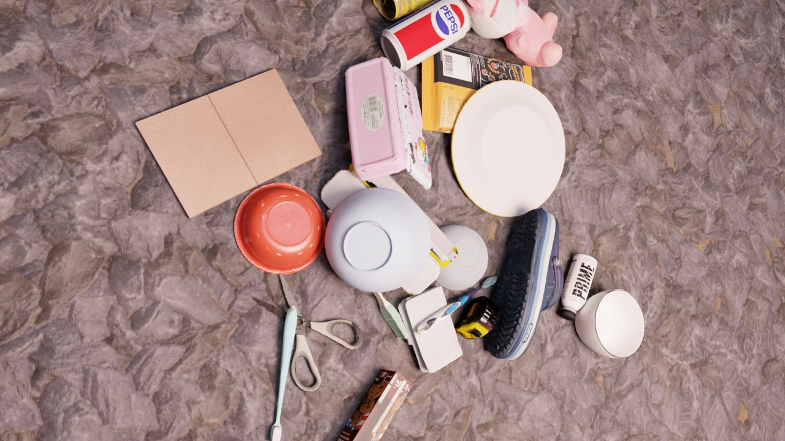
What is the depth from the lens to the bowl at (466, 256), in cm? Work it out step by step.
Opposite edges: (459, 224), (459, 291)
Actual span parallel to the image plane ≈ 10.5 cm
Span in pixels = 291 − 224 = 67 px
Focal length ≈ 560 px
Distance from the camera = focal length × actual span / span in pixels = 560 × 10.5 / 67 = 87.8 cm
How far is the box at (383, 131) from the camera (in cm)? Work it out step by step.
Opposite edges: (381, 57), (393, 174)
Actual span parallel to the image plane ≈ 17.7 cm
Span in pixels = √((393 − 381)² + (174 − 57)²) = 118 px
Distance from the camera = focal length × actual span / span in pixels = 560 × 17.7 / 118 = 84.0 cm
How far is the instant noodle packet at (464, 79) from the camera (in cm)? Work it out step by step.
Opposite edges: (423, 129), (530, 66)
Actual span parallel to the image plane ≈ 20.9 cm
Span in pixels = √((530 − 423)² + (129 − 66)²) = 124 px
Distance from the camera = focal length × actual span / span in pixels = 560 × 20.9 / 124 = 94.4 cm
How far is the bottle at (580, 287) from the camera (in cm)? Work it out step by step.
Opposite edges: (586, 254), (567, 319)
Actual span parallel to the image plane ≈ 11.7 cm
Span in pixels = √((586 − 567)² + (319 − 254)²) = 68 px
Distance from the camera = focal length × actual span / span in pixels = 560 × 11.7 / 68 = 96.4 cm
